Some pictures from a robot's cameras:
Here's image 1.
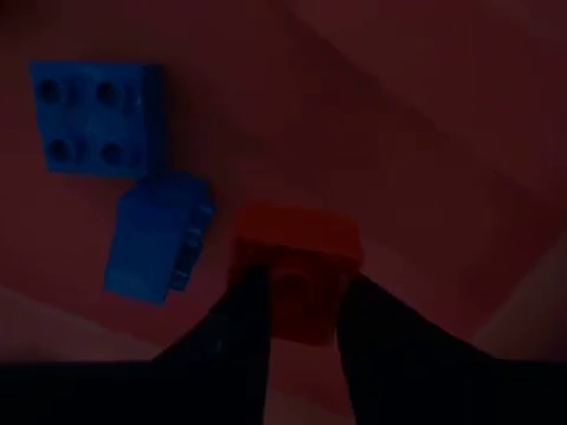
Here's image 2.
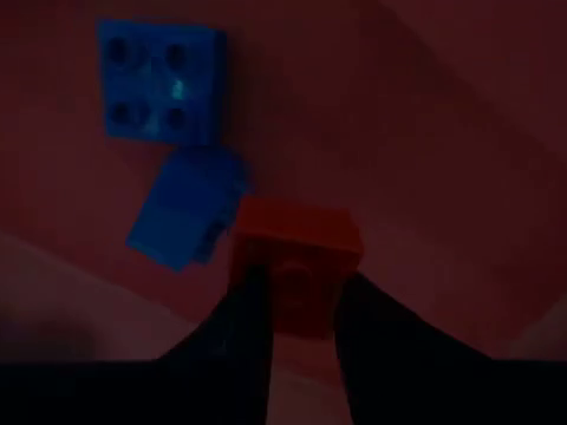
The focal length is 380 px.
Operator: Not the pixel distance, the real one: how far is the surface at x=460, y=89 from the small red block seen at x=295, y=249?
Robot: around 7 cm
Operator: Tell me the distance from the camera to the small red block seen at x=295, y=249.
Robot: around 9 cm
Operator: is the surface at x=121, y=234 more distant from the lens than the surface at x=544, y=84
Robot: yes
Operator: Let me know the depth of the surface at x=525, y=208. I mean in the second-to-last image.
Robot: around 14 cm
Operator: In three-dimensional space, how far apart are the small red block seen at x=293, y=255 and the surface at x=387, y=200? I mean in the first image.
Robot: around 5 cm
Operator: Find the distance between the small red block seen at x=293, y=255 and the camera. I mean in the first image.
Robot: around 10 cm
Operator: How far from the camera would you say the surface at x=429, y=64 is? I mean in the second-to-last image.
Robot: around 12 cm
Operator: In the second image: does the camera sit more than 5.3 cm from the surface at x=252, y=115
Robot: yes
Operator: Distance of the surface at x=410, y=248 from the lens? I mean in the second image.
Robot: around 14 cm
